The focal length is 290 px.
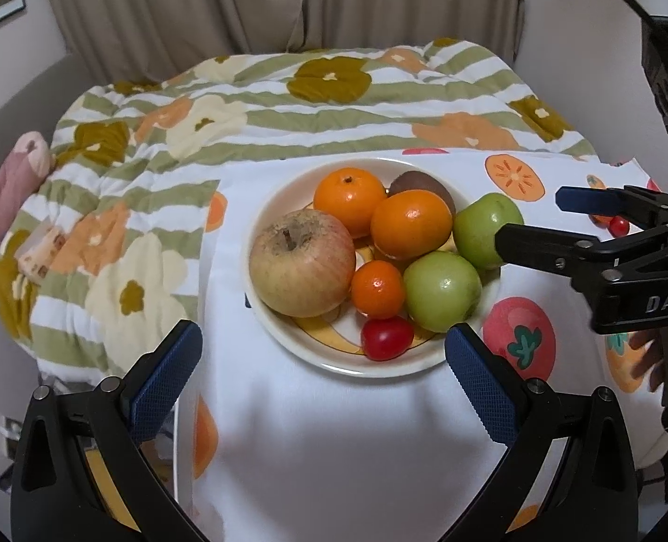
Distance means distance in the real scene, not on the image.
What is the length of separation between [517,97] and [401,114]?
492 mm

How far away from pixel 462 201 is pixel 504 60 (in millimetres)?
1389

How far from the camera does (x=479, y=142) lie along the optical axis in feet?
1.92

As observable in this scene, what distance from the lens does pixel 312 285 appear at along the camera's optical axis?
0.17 m

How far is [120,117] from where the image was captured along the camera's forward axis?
0.70m

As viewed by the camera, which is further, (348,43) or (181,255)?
(348,43)

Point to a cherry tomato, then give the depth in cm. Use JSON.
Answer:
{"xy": [386, 338], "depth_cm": 17.7}

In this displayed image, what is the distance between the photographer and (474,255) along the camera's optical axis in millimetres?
174

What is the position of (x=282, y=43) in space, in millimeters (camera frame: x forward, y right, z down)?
(849, -194, -868)

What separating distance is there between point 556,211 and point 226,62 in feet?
3.81

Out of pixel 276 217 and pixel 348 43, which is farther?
pixel 348 43

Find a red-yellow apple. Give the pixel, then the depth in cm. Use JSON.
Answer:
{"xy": [300, 263], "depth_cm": 16.5}

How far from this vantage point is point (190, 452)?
15.4 cm

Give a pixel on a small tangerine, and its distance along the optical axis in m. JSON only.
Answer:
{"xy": [377, 289], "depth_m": 0.169}

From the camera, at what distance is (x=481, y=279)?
7.64 inches

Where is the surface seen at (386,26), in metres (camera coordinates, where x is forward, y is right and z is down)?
(0.896, 0.242, -1.039)

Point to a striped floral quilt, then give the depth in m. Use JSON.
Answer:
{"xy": [280, 108], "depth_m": 0.689}

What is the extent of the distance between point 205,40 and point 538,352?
1378mm

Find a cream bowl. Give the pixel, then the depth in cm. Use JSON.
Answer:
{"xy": [280, 329], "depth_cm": 18.0}

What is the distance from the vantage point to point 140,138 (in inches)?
26.27

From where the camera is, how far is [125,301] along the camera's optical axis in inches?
17.28

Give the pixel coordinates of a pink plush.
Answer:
(12, 187)

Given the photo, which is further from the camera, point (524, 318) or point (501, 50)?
point (501, 50)
